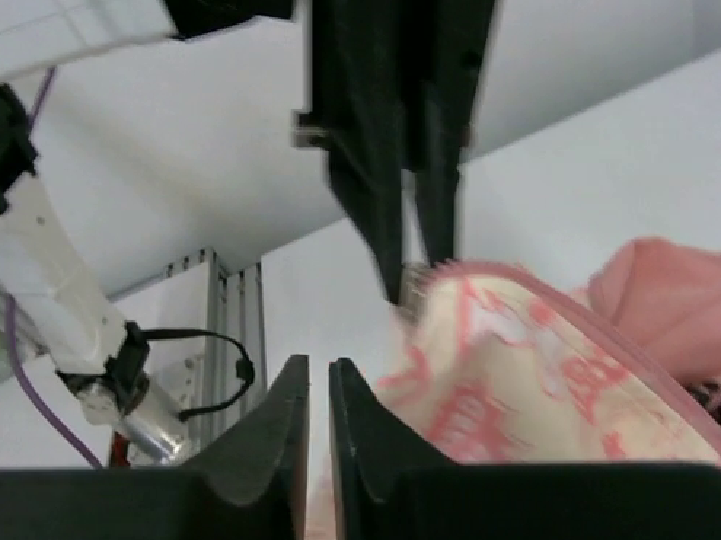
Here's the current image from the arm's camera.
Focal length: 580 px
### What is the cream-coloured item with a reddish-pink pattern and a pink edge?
It is a piece of patterned cloth with a pink trim.

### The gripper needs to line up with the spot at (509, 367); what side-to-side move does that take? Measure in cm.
Right: 5.8 centimeters.

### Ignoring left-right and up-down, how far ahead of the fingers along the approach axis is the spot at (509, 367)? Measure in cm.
About 1.5 centimeters.

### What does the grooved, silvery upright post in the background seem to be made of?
It seems to be made of metal, probably aluminium.

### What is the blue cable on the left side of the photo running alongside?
The cable is purple, not blue; it runs alongside a white robot arm.

